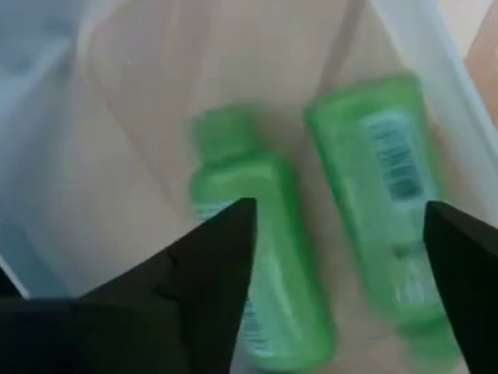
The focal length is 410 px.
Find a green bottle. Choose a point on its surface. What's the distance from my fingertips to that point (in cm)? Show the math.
Where the fingertips would meet: at (341, 216), depth ≈ 10.9 cm
Green bottle: at (368, 119), depth ≈ 13.2 cm
Ahead = object depth − fingertip depth = 13.2 − 10.9 = 2.3 cm
Right of the fingertips ≈ 1.1 cm
Down from the fingertips ≈ -2.7 cm
Total distance = √(ahead² + right² + down²) = √(2.3² + 1.1² + (-2.7)²) = 3.7 cm
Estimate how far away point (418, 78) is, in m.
0.146
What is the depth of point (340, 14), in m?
0.145
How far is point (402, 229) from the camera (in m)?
0.136
